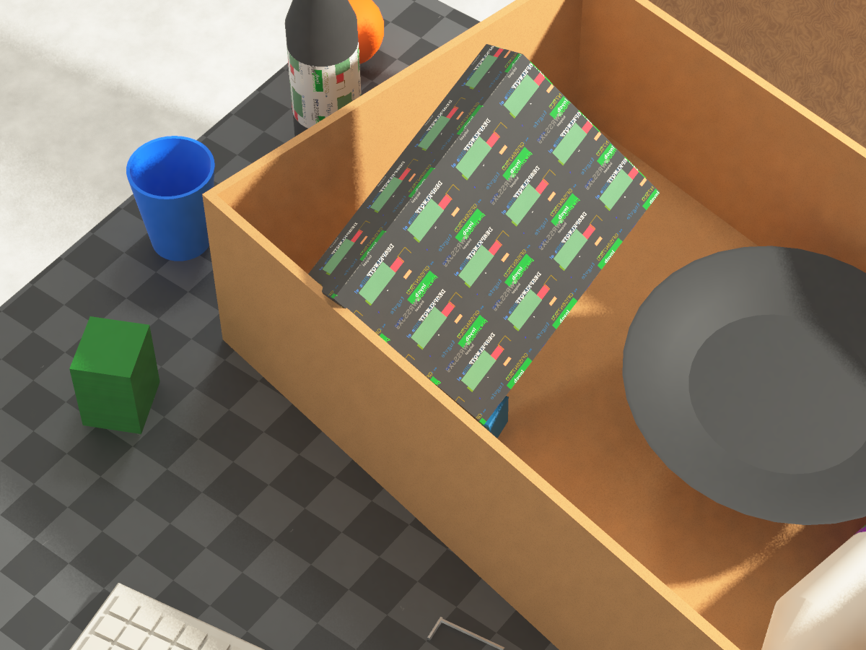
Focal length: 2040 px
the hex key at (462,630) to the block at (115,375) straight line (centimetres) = 33
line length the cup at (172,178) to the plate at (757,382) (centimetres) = 52
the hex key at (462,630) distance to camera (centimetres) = 147
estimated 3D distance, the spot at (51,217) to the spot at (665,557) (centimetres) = 150
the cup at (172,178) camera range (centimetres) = 171
